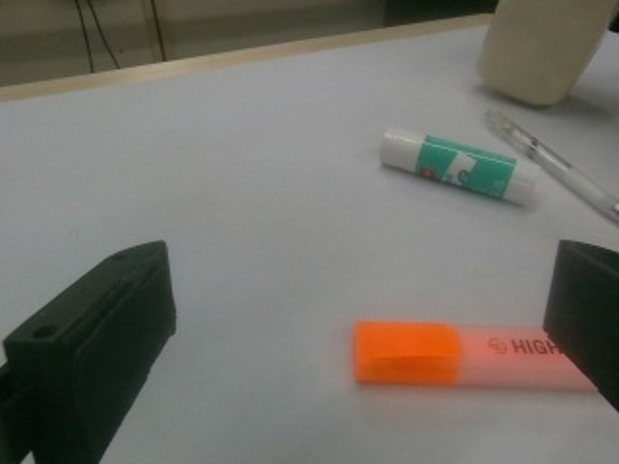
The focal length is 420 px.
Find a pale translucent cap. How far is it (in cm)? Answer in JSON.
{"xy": [401, 145], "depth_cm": 27.3}
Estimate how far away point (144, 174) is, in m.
0.274
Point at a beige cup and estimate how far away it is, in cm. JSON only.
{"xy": [546, 33], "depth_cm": 32.5}
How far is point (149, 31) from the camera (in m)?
1.362
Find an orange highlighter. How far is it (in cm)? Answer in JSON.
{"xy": [414, 352], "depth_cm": 16.4}
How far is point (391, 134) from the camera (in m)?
0.278
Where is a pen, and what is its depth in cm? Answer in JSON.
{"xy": [503, 126], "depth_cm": 32.5}
